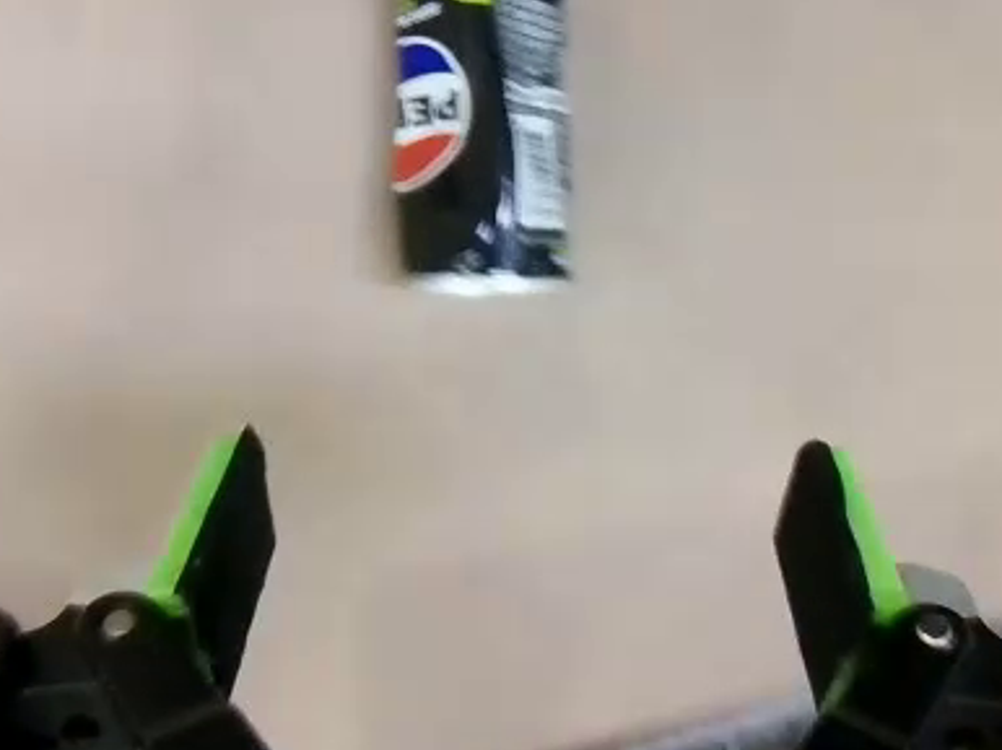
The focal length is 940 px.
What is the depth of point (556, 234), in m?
0.262
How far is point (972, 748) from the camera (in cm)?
8.8
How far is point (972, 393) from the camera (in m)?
0.363
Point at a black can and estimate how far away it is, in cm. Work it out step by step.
Pixel: (478, 146)
Opposite edges: (398, 98), (564, 98)
Span in the image = 564 - 398 = 166 px
Real span ≈ 5.0 cm
Distance from the camera = focal length × real span / span in the image = 940 × 5.0 / 166 = 28.3 cm
